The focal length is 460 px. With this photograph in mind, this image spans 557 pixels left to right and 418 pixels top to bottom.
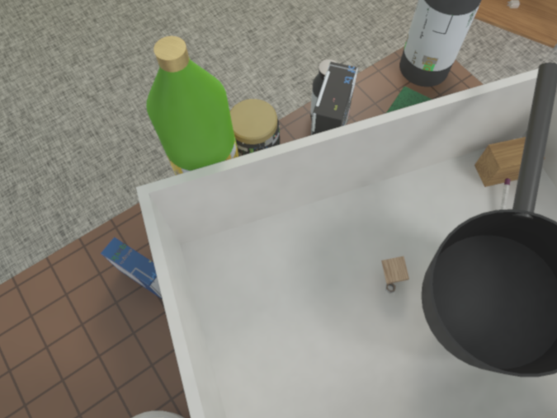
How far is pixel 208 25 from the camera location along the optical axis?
206.9 cm

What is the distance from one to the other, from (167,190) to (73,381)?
0.955 feet

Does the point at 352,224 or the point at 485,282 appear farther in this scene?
the point at 352,224

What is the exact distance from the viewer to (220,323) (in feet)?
2.08

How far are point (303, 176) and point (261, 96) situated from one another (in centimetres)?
134.4

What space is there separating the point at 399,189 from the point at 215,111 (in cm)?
34.6

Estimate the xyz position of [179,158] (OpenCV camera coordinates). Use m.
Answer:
(-0.115, -0.058, 0.541)

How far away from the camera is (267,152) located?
55.3 cm

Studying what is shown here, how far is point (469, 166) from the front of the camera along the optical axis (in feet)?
2.40

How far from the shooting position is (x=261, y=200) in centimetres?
64.5

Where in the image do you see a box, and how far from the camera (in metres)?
(133, 265), 0.595 metres

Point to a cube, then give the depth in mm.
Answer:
[395,270], 616 mm

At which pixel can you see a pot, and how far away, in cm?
(517, 276), 55.0 cm

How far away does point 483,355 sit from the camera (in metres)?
0.53

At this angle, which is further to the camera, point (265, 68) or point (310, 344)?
point (265, 68)

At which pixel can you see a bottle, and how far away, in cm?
(189, 110), 47.6 cm

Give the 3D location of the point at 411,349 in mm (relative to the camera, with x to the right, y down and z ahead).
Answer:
(178, 188, 613)

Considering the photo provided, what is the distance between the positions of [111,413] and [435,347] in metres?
0.43

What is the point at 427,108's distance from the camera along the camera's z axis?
0.58 m

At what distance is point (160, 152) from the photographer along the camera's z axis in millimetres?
1792

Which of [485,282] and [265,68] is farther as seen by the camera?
[265,68]
